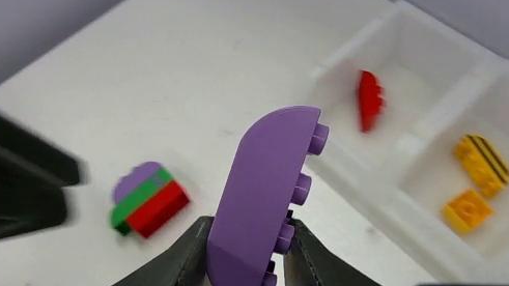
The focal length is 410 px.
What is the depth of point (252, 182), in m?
0.118
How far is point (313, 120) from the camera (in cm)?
11.6
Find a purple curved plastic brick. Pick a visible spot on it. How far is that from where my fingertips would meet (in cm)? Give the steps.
Where the fingertips would meet: at (248, 226), depth ≈ 14.9 cm
Purple curved plastic brick: at (250, 228), depth ≈ 11.7 cm
Ahead = object depth - fingertip depth = 11.7 - 14.9 = -3.2 cm
Right of the fingertips ≈ 0.1 cm
Down from the fingertips ≈ -0.4 cm
Straight-line distance = √(ahead² + right² + down²) = √((-3.2)² + 0.1² + (-0.4)²) = 3.2 cm
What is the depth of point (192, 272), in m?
0.096
